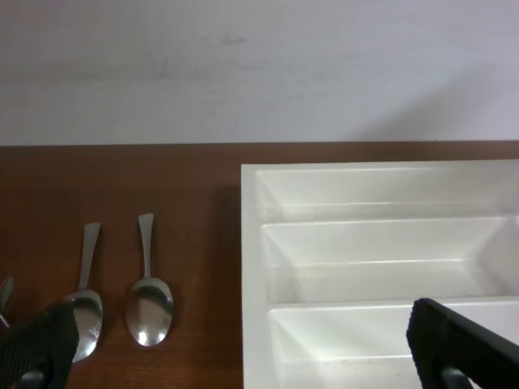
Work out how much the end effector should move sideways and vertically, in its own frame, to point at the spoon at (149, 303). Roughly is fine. Left 8 centimeters, then down 14 centimeters
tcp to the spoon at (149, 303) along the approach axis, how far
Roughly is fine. 16 centimeters
